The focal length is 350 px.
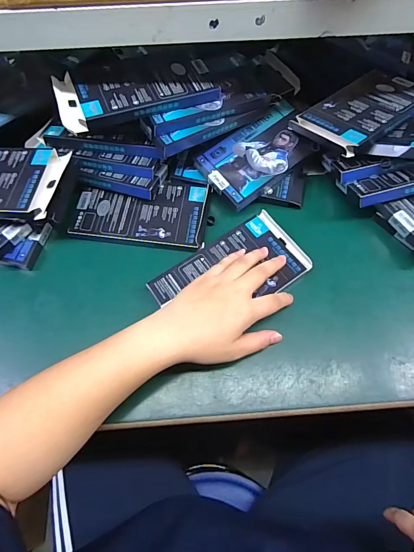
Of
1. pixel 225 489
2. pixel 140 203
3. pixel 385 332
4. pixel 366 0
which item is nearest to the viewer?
pixel 366 0

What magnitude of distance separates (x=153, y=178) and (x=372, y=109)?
299 millimetres

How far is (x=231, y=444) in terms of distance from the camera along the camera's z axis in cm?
89.5

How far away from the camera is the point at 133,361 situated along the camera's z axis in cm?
32.7

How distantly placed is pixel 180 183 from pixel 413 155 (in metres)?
0.286

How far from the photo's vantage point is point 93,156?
1.419ft

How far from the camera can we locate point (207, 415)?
371 millimetres

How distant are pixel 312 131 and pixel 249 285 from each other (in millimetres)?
219

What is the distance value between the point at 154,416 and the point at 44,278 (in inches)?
8.31

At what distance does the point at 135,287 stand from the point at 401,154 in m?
0.354

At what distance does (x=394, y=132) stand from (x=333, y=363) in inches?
11.84

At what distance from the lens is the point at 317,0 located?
0.306 meters

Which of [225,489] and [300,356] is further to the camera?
[225,489]

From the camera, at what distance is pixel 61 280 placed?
42.6cm

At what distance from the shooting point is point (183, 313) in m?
0.345

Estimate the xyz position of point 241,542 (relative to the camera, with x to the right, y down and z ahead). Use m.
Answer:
(0.026, 0.204, 0.301)

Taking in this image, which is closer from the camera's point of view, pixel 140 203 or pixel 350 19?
pixel 350 19

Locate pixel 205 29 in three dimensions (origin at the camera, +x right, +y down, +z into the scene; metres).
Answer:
(-0.002, -0.251, 0.322)

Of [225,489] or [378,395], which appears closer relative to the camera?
[378,395]

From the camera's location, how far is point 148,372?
333 millimetres

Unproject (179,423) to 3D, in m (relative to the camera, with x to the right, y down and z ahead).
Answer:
(-0.029, 0.143, 0.366)

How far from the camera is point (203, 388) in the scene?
1.243 feet

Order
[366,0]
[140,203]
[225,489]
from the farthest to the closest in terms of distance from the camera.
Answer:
[225,489] → [140,203] → [366,0]
